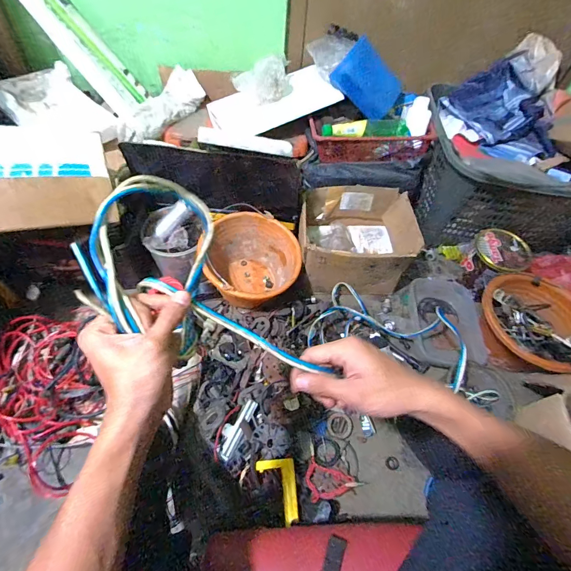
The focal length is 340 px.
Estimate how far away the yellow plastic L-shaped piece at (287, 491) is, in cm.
67.7
